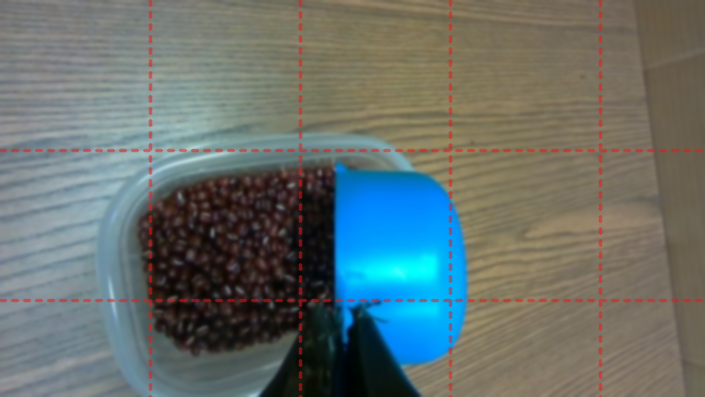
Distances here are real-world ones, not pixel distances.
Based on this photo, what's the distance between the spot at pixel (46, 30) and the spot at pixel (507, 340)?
~0.404m
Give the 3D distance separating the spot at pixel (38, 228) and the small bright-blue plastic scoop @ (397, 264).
~0.192m
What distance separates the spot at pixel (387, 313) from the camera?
~0.115m
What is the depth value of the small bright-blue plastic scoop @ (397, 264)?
~0.116m
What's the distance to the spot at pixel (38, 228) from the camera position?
~0.186m
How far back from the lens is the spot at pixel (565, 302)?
~0.365m
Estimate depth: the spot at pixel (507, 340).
~0.328m
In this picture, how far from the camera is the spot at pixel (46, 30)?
~0.191m
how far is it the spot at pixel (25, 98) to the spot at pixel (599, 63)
~0.519m
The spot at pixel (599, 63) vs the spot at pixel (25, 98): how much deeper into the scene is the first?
~0.222m
